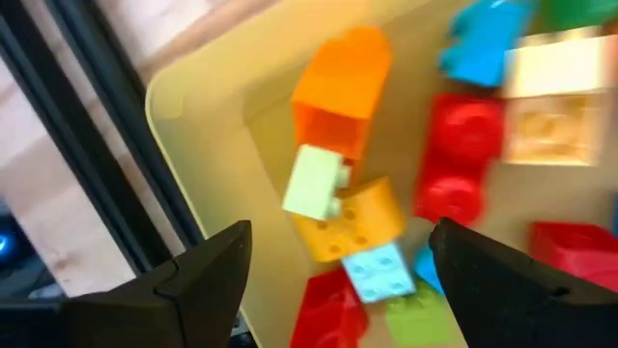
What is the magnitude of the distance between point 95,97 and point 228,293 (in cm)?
21.0

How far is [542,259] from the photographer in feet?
0.517

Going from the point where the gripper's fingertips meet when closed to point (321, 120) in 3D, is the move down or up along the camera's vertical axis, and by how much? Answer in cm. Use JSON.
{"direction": "up", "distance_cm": 4.3}

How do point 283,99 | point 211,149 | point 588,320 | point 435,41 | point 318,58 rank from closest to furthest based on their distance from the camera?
1. point 588,320
2. point 318,58
3. point 435,41
4. point 283,99
5. point 211,149

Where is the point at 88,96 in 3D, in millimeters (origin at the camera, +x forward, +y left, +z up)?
(223, 161, 58)

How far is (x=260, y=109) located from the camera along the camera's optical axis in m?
0.191

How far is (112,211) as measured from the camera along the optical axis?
228 millimetres

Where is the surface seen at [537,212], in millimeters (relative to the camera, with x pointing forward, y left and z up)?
(166, -121, -19)

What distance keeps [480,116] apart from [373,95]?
0.047 meters

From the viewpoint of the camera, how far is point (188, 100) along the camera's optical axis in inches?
7.93

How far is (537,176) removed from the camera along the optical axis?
0.530ft

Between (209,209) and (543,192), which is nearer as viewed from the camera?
(543,192)

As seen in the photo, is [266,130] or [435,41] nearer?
[435,41]

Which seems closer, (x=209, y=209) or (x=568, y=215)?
(x=568, y=215)

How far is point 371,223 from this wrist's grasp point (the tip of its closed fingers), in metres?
0.062

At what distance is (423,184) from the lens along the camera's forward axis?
15.0 centimetres

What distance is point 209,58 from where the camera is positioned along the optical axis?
191mm

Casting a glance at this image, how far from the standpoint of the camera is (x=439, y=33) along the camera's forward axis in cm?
15.5

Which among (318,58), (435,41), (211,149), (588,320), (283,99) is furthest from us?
(211,149)

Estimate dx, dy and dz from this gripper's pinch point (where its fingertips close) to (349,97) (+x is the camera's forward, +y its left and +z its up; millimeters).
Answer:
(15, -5, 51)

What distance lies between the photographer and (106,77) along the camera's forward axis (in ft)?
0.662

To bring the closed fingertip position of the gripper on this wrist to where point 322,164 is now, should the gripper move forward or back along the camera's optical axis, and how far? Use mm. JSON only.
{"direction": "forward", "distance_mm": 35}

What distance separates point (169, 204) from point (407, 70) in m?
0.179

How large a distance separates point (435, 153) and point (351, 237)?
2.45 inches

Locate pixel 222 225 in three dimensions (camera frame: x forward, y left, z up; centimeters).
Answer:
(22.2, 6.3, -3.5)

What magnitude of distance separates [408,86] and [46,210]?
308 mm
